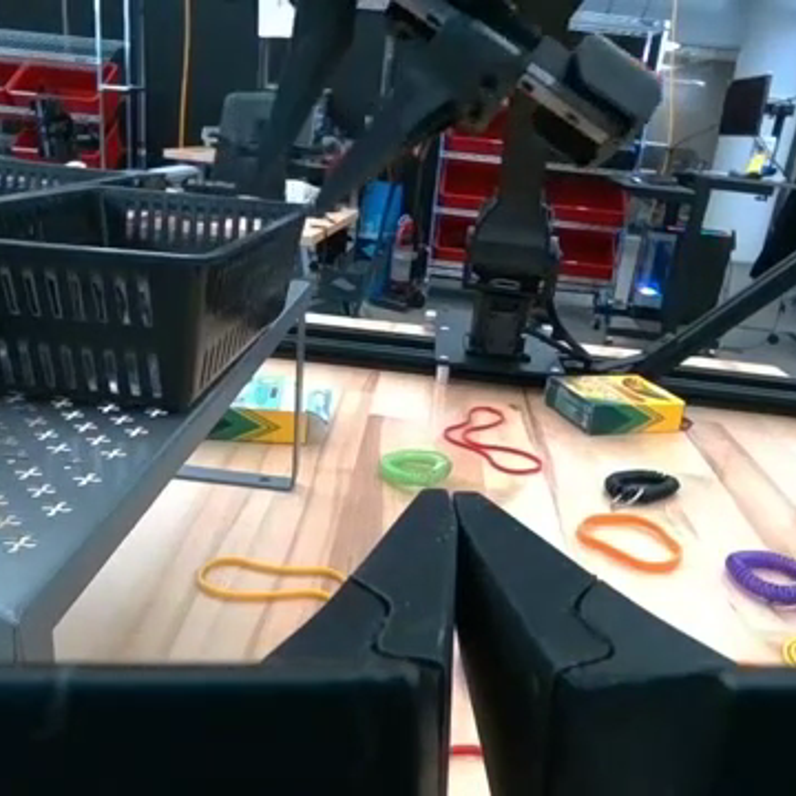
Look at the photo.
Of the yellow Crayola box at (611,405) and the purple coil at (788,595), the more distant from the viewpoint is the yellow Crayola box.
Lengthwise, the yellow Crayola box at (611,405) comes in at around 11 cm.
